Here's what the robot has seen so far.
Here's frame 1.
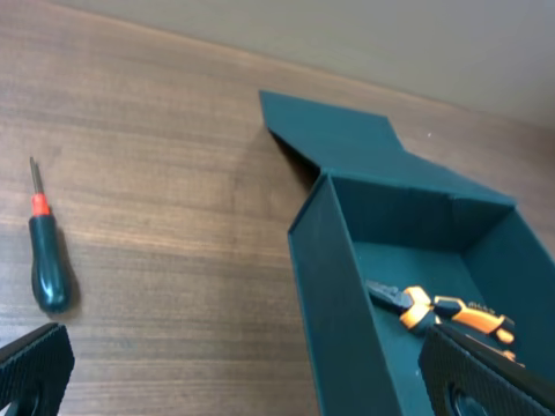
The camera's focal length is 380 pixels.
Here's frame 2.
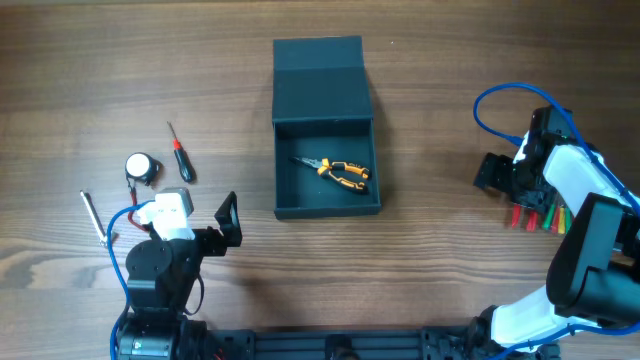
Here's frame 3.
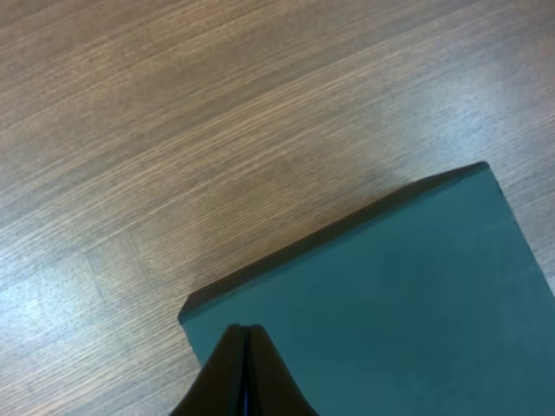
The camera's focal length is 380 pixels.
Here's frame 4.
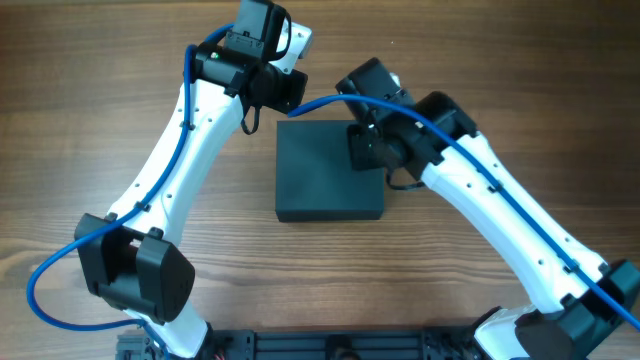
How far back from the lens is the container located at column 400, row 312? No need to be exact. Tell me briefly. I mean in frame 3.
Estimated at 9 inches.
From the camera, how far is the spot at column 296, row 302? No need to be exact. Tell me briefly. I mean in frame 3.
Somewhere near 8 inches.
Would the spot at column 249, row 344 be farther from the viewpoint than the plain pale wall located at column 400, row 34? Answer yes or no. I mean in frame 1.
No.
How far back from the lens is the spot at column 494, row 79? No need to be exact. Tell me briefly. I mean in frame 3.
That's 13 inches.
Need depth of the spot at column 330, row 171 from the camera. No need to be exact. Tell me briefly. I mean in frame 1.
About 12 inches.
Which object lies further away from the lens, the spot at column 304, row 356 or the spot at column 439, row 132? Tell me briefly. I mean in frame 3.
I'd go with the spot at column 439, row 132.
